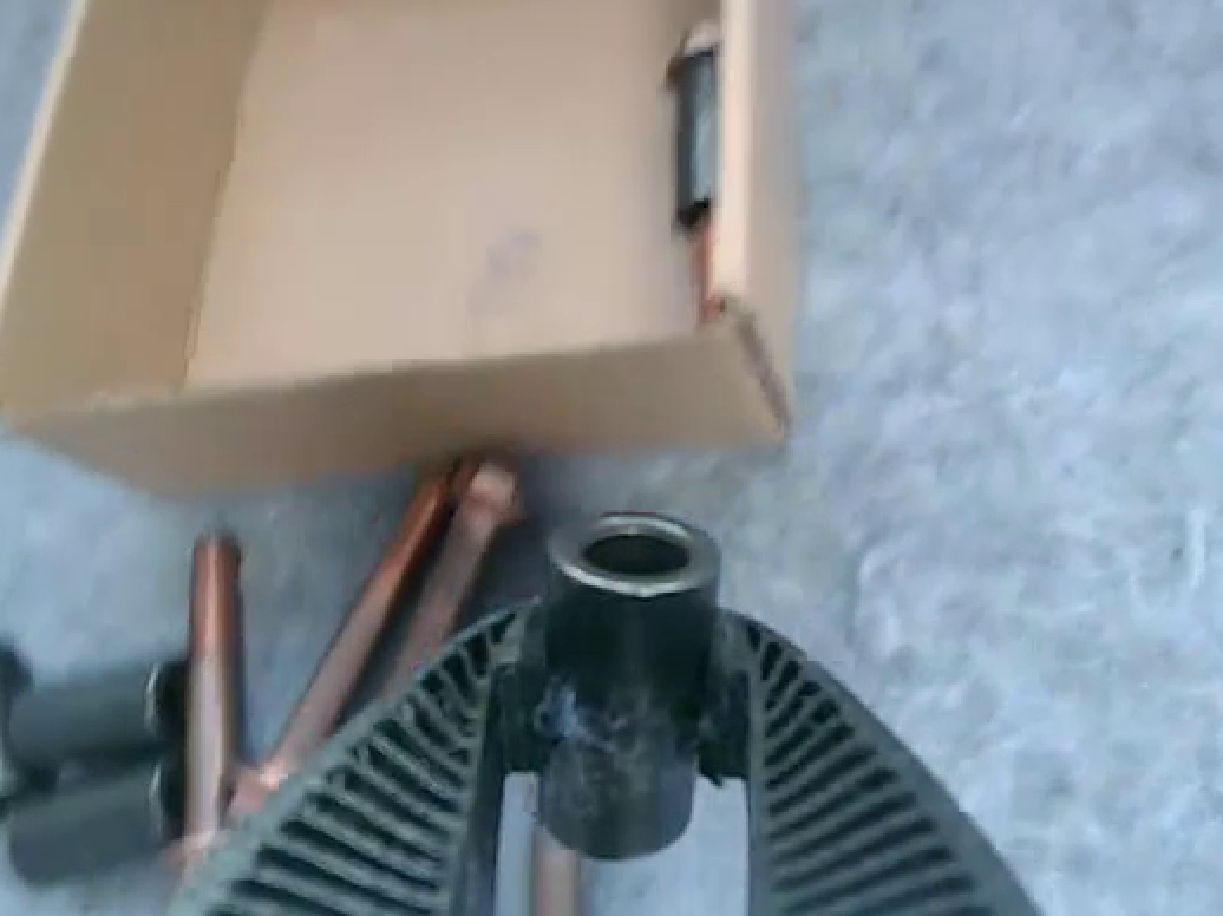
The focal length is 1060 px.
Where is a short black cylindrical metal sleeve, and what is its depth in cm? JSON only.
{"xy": [633, 600], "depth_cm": 10.5}
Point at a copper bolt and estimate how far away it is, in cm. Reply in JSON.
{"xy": [317, 711], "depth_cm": 20.5}
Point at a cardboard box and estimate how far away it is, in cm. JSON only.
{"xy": [338, 223], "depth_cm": 26.0}
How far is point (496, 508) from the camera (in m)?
0.210
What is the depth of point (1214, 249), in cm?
19.9
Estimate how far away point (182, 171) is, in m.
0.258
